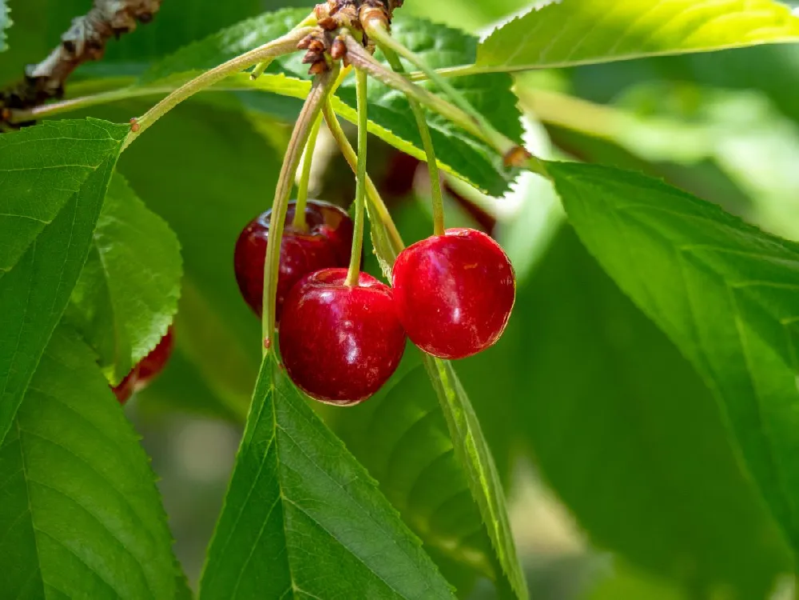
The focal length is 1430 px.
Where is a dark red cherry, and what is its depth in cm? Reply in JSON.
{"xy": [340, 336], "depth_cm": 21.5}
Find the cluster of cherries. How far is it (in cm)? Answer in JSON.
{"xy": [371, 310], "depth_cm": 21.8}
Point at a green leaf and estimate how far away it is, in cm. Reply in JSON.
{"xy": [382, 99], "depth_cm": 25.1}
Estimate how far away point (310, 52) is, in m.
0.217
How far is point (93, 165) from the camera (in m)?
0.211
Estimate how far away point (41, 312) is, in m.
0.200
